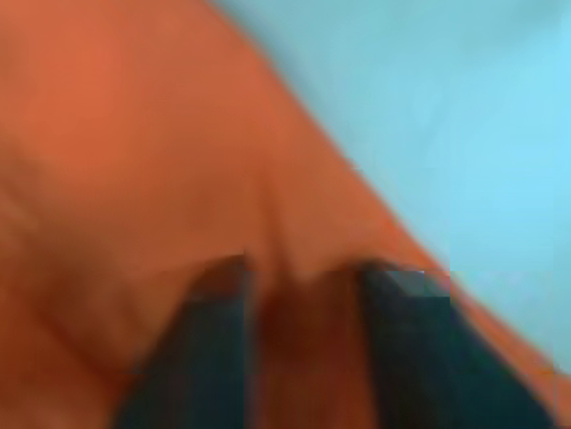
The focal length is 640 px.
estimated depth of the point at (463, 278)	4.4 in
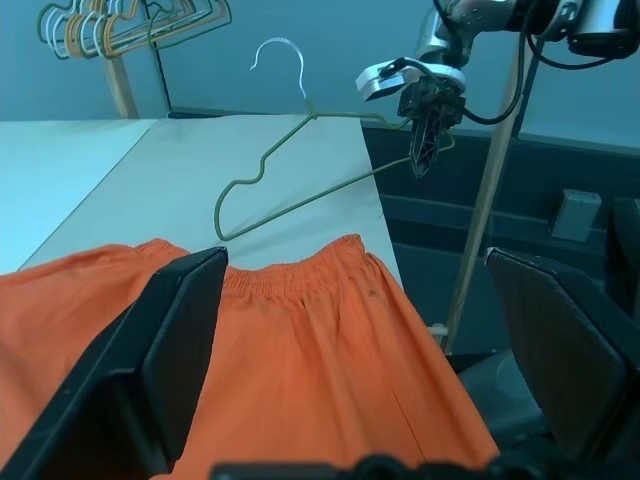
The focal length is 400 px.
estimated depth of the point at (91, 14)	25.1 in
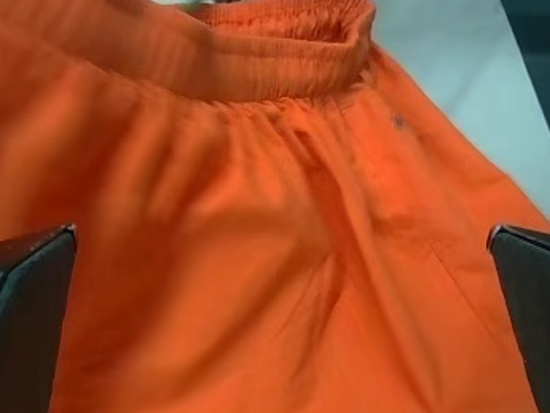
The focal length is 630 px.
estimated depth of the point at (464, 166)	12.9 in
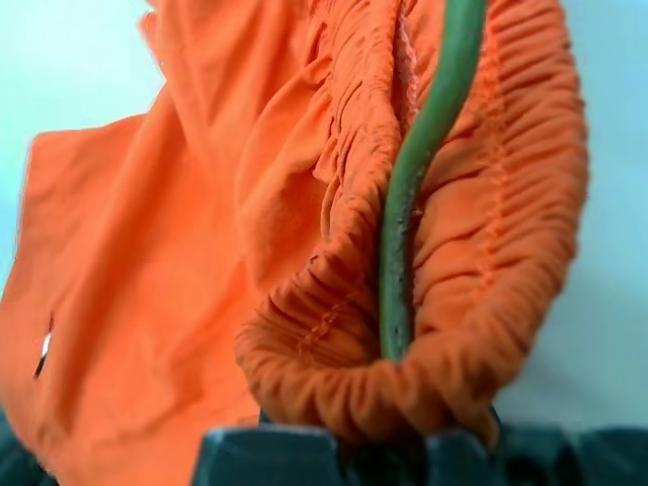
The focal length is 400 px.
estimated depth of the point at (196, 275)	8.3 in
